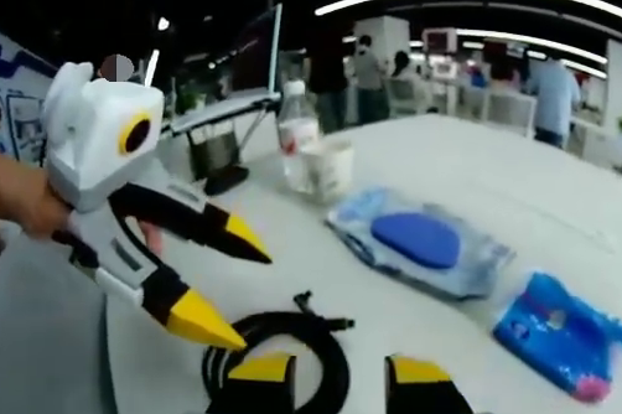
A scanner reads this picture one horizontal line at a time, beginning with the top line. Which of the blue packet at (553, 317) or the cup does it reach first?
=> the cup
Suppose one were moved onto the camera's line of sight to the other, both keeping their distances. Which of the blue packet at (553, 317) or the cup would do the blocking?
=> the blue packet
If a plate must go to the right of both the blue packet at (553, 317) and the cup in the image, which one must it go beside, the blue packet at (553, 317) or the cup?
=> the blue packet
In a list sorted by increasing x-coordinate, would an object exactly at the image centre come after or before the blue disc?
=> before
If I'm facing the camera, should I look to my left or right of the blue disc to find the blue packet at (553, 317)?
=> left
